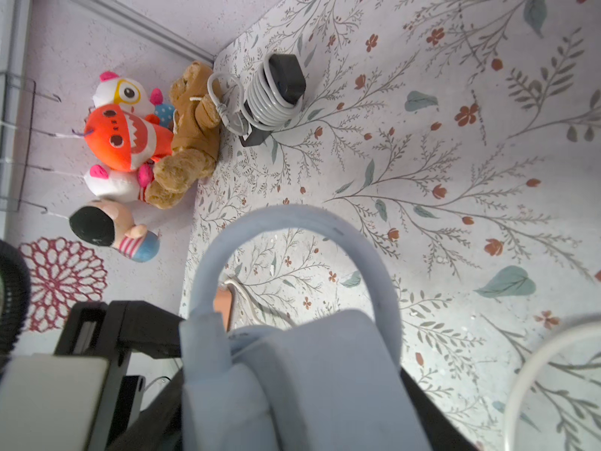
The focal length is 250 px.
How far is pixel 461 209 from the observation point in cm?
20.8

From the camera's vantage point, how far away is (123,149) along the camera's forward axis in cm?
49.6

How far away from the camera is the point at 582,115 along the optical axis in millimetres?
163

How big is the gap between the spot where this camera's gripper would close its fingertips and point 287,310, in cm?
26.8

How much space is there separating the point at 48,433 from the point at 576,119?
28.1 cm

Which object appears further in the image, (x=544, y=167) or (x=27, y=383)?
(x=544, y=167)

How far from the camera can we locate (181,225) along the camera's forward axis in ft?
2.36

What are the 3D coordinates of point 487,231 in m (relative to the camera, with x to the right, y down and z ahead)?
(0.140, 0.004, 0.195)

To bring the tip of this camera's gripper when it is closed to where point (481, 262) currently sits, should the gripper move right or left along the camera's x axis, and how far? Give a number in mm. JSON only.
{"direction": "right", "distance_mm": 140}

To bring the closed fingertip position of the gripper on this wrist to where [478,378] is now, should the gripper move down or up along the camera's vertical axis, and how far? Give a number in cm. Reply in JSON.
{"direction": "down", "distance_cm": 5.6}

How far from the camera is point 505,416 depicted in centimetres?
16.5

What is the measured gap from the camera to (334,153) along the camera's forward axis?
315mm

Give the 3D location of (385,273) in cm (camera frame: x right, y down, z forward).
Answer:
(2.5, 1.3, 7.7)

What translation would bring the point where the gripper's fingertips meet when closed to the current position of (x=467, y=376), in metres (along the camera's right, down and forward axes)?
(0.129, 0.058, 0.102)

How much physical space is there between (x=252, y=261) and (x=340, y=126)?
247mm

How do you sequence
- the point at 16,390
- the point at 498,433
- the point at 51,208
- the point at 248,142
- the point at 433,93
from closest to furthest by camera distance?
the point at 16,390
the point at 498,433
the point at 433,93
the point at 248,142
the point at 51,208

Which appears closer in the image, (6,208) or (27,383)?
(27,383)

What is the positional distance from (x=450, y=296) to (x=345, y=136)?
0.628ft

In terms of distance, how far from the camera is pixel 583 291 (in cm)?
15.9

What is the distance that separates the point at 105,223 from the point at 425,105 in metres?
0.61

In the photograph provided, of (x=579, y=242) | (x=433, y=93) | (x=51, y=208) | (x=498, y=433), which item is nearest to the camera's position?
(x=579, y=242)

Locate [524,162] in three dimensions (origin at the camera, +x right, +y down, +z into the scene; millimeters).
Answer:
(157, -41, 182)

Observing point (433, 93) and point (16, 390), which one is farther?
point (433, 93)

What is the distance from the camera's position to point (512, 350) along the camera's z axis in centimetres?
18.0

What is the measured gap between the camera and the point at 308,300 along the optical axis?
328mm

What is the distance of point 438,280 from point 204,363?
20.9 centimetres

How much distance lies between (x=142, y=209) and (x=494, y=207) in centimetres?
71.0
